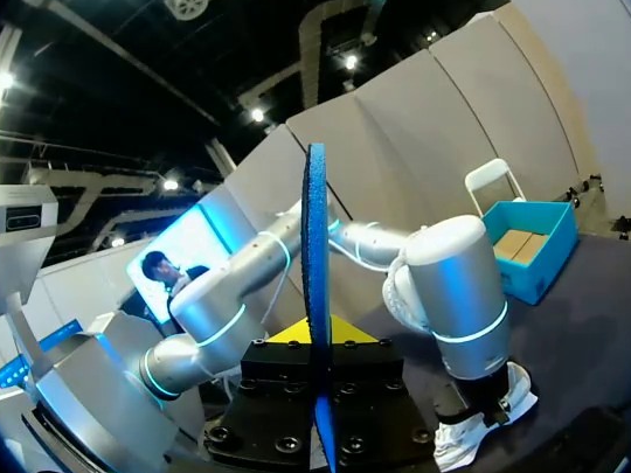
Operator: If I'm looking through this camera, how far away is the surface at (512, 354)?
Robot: 15.6 in
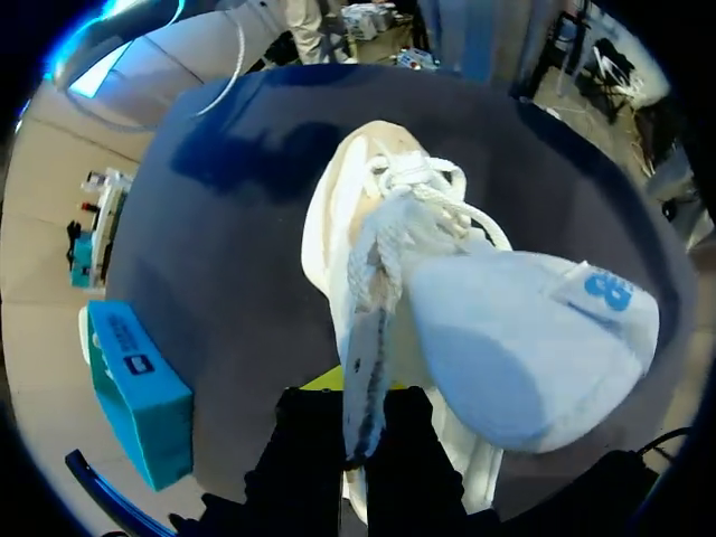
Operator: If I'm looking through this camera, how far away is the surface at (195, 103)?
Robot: 16.7 in
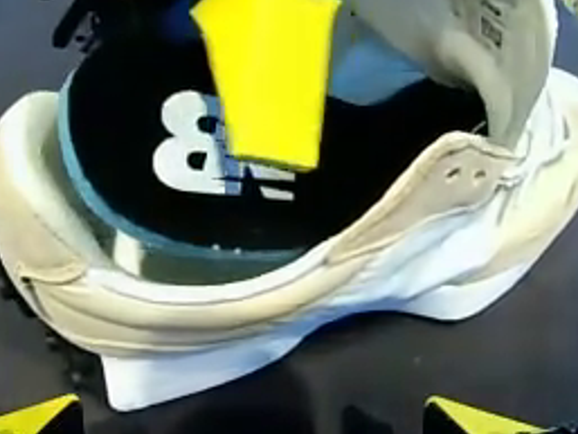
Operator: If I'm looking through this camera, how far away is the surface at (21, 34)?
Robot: 11.0 in
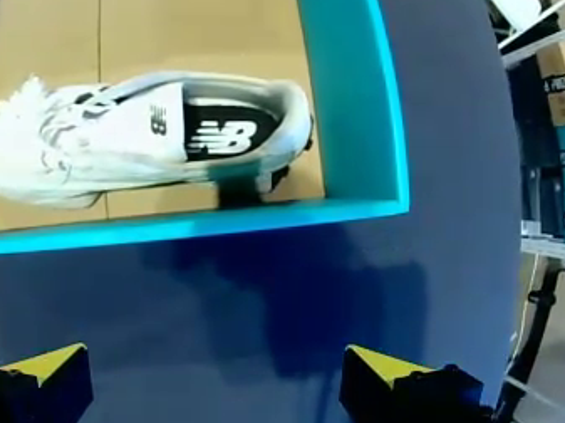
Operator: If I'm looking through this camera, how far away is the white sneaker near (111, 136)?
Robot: 8.2 in
